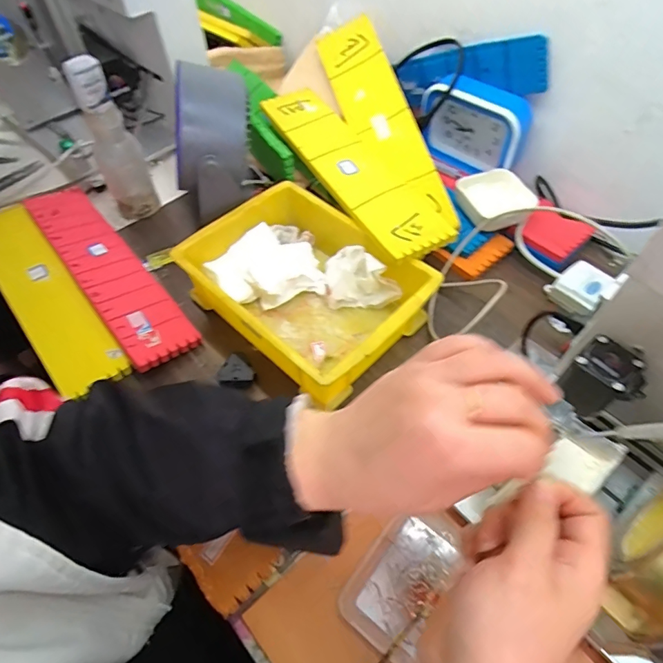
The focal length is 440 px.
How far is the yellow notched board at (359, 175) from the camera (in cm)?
55.3
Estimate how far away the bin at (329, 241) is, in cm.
49.5
